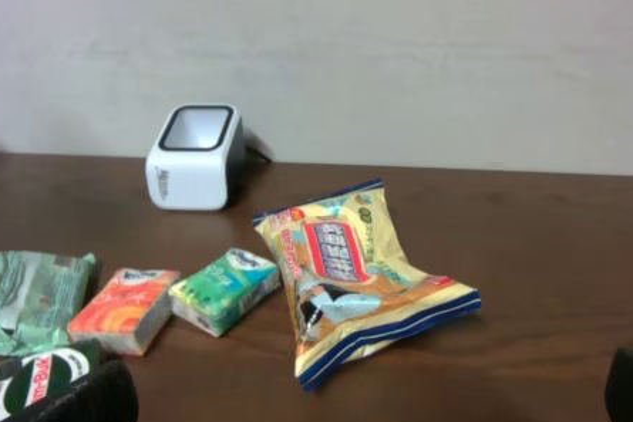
### A vertical line starts at the photo's centre and slides sideways. To cross the teal packet at (14, 326) before reaching a side edge, which way should it slide, right or left?
Left

### After swapping the positions of the small green packet at (222, 290) and the teal packet at (14, 326) in an editor, which side of the small green packet at (222, 290) is the teal packet at (14, 326) on, right or left?
Right

